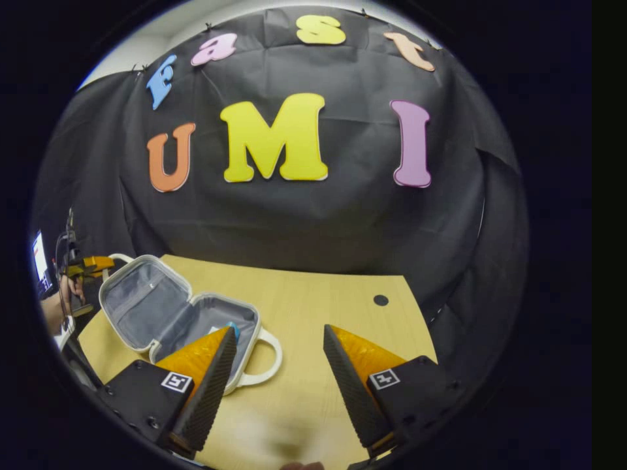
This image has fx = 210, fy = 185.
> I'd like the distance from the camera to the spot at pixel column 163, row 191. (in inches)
Around 30.8 in
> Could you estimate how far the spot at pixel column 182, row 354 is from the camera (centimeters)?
Around 8.8 cm
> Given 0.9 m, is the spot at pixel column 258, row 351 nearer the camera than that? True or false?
True
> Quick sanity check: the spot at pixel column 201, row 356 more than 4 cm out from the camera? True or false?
True
